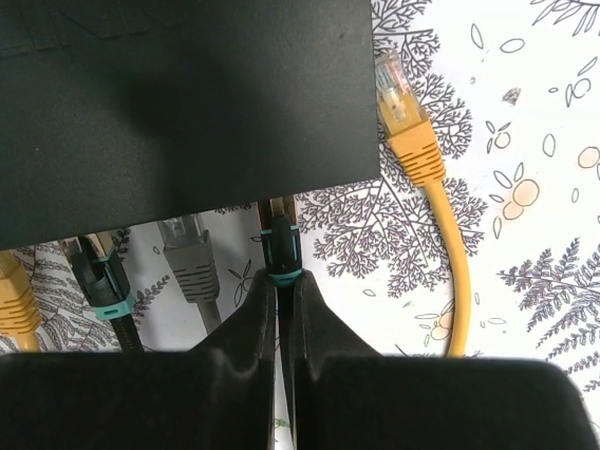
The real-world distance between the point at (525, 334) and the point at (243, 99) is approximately 16.4 cm.
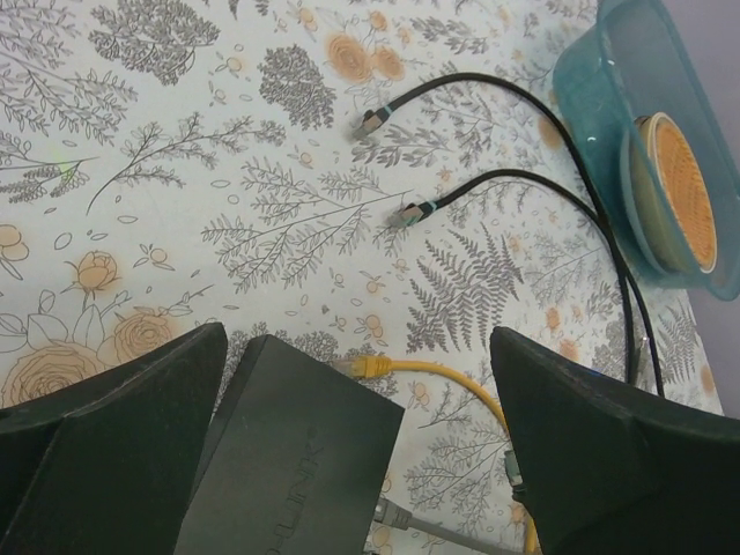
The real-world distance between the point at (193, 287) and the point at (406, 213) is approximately 16.2 cm.
